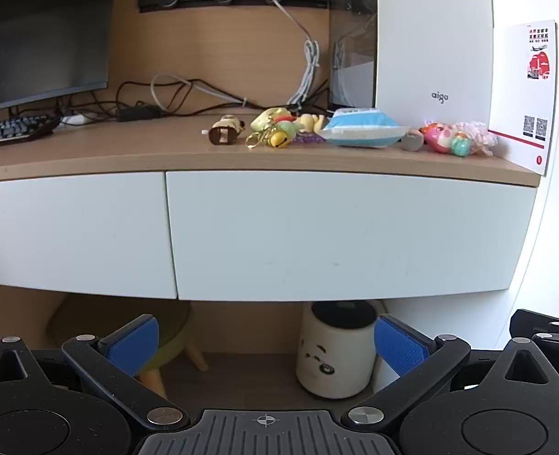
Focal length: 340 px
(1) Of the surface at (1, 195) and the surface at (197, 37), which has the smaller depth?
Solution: surface at (1, 195)
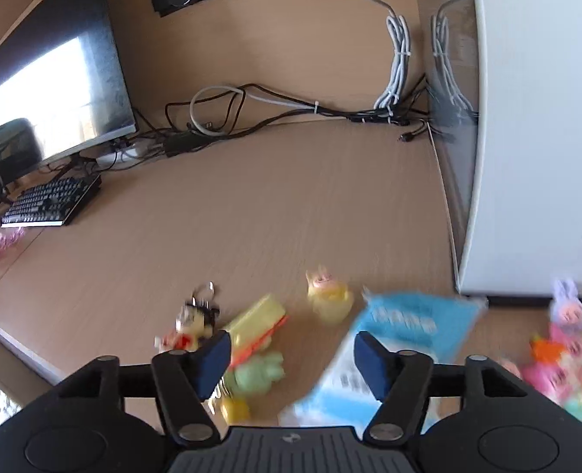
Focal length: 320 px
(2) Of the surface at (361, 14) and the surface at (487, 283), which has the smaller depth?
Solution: surface at (487, 283)
